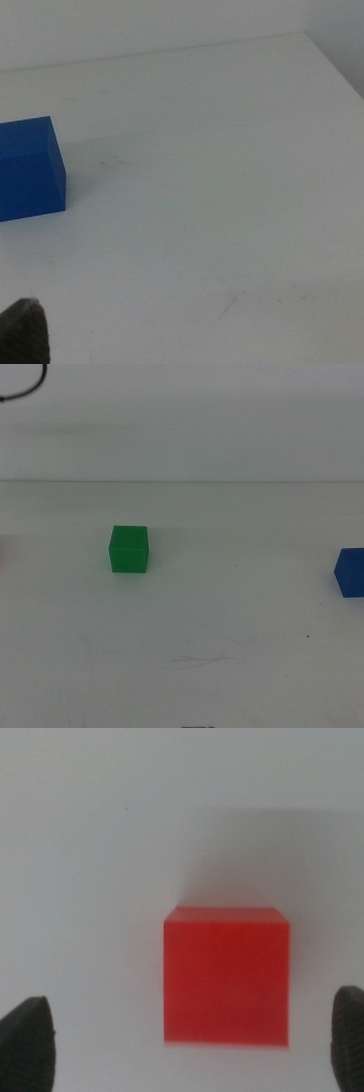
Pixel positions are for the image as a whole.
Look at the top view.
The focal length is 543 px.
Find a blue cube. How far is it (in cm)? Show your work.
Location: (18, 168)
Endpoints: (9, 122), (26, 217)
Size in pixels = √((26 − 9)² + (217 − 122)²) = 97 px
True size ≈ 6.9 cm
Distance from the camera = focal length × true size ÷ size in pixels = 543 × 6.9 ÷ 97 = 38.6 cm
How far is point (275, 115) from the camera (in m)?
0.477
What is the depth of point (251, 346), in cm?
27.9
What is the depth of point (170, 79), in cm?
56.2
